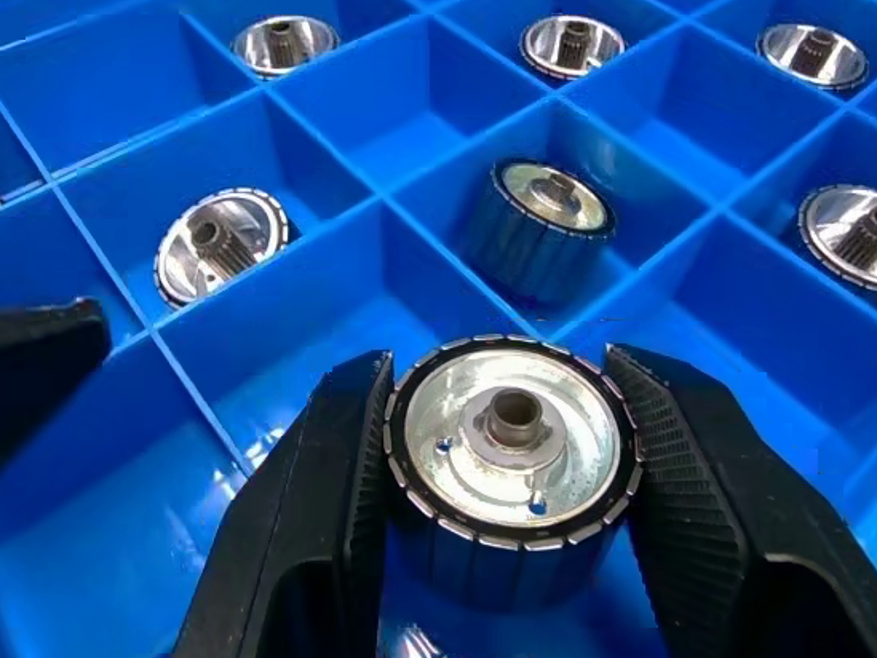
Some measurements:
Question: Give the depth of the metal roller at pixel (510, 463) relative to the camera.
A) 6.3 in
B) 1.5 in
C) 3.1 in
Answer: C) 3.1 in

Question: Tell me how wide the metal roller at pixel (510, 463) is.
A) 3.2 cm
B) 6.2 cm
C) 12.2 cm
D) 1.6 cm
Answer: A) 3.2 cm

